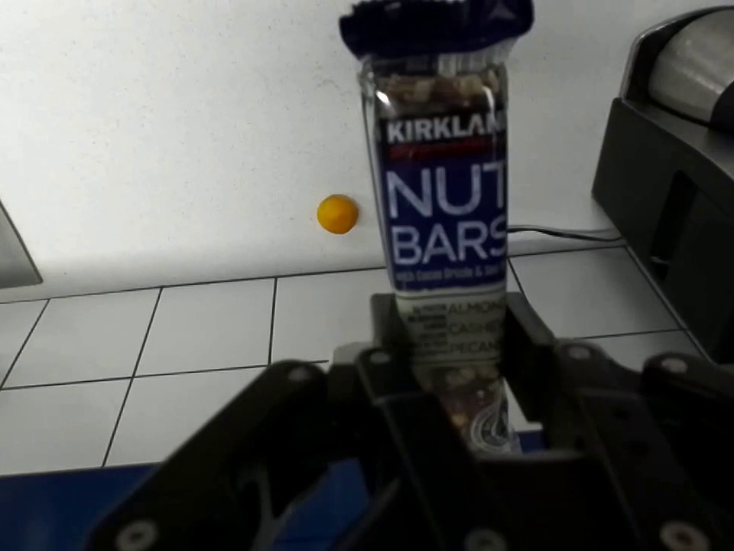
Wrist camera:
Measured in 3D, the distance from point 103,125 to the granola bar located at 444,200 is 773mm.
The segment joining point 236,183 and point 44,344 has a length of 399mm.
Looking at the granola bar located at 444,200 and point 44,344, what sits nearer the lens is the granola bar located at 444,200.
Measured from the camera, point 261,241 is 918mm away.
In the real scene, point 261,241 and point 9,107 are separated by 399mm, point to point.
